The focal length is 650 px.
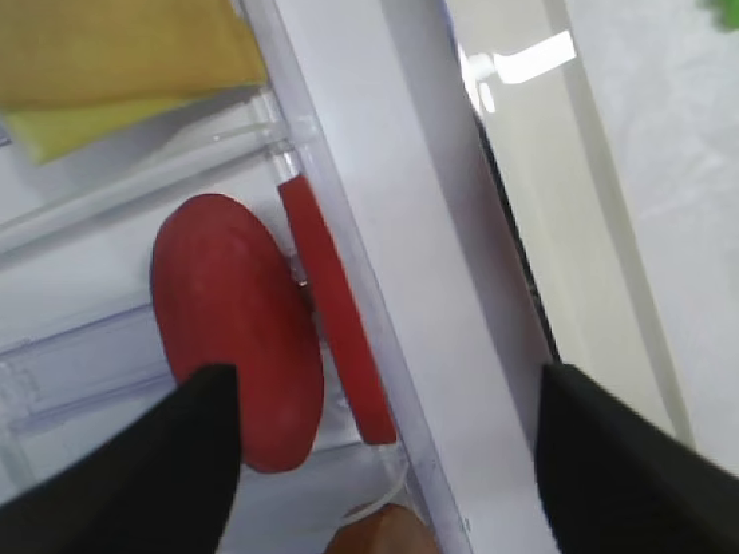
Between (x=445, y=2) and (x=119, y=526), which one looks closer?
(x=119, y=526)

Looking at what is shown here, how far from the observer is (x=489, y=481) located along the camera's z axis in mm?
241

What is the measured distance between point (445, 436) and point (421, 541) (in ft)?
0.119

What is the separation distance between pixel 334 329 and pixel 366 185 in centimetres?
8.6

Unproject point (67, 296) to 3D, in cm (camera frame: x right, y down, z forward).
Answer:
(-11.9, 0.8, 26.3)

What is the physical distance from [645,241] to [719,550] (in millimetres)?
159

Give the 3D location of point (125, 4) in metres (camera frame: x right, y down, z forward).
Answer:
(-0.065, -0.073, 0.176)

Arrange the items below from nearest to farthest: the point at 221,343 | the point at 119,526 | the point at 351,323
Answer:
the point at 119,526, the point at 351,323, the point at 221,343

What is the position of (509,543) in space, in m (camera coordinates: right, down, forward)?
(0.052, 0.098, 0.244)

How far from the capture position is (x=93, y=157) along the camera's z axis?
0.248 m

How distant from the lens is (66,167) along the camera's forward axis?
251 mm

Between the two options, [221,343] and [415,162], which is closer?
[221,343]

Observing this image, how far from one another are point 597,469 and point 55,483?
2.76 inches

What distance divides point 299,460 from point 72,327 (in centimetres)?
12.5

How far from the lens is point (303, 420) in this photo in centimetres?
19.7

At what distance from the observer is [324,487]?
25.6cm

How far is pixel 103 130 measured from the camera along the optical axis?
6.85 inches

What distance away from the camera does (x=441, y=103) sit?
8.48 inches

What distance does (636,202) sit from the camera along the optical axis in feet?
0.674

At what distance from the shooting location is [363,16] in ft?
0.705

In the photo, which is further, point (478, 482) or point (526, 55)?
point (478, 482)

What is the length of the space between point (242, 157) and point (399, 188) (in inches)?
2.27

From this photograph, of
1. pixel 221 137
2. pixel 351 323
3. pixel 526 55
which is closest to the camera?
pixel 351 323
